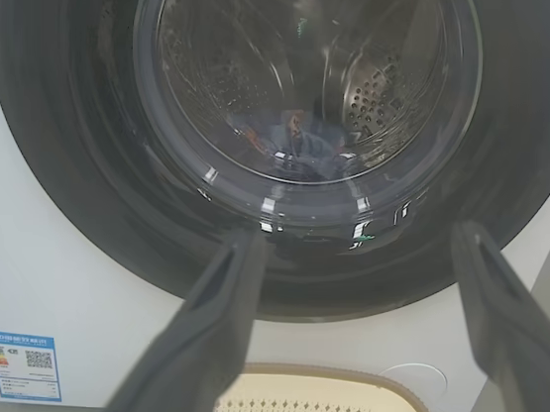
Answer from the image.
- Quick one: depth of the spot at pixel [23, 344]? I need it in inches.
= 22.8
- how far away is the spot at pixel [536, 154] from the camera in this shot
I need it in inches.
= 15.9
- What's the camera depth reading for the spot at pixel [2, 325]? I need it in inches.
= 22.3
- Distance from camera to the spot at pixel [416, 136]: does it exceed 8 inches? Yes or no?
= yes
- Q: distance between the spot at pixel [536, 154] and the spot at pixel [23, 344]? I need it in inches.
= 22.3
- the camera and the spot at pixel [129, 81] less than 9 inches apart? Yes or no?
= no
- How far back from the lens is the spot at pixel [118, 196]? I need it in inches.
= 17.8
